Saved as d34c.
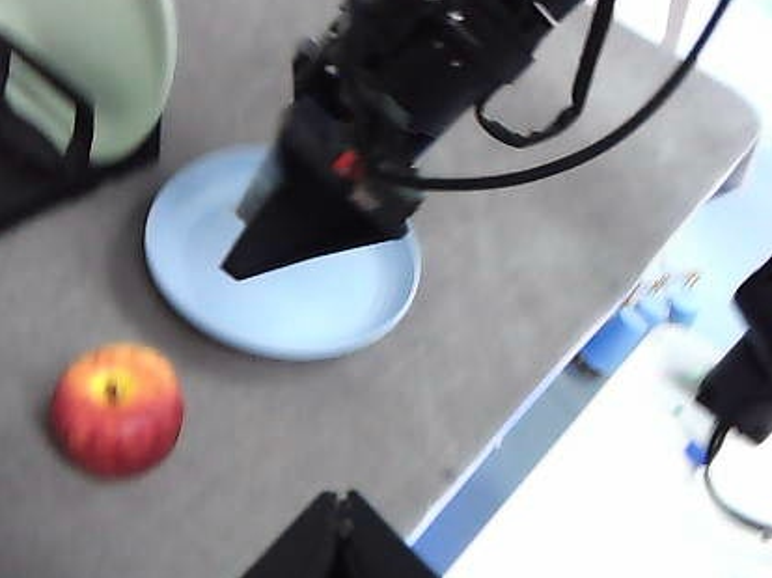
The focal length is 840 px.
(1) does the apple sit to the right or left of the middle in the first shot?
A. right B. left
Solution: B
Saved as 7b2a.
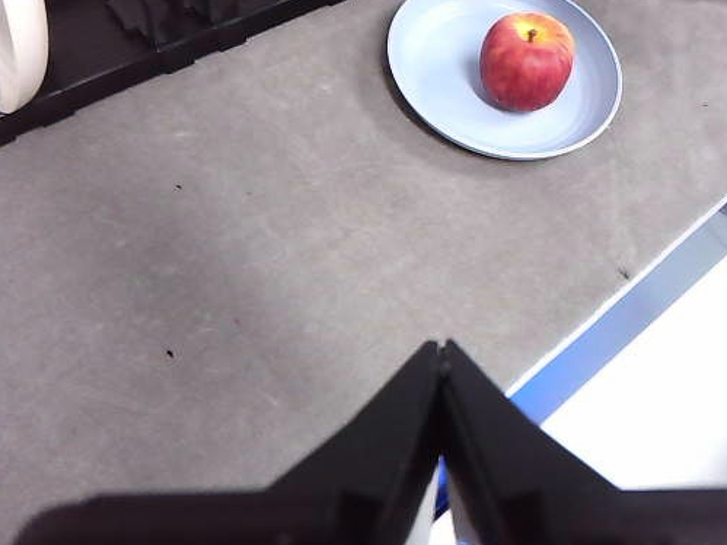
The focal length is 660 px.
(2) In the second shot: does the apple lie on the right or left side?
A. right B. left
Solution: A
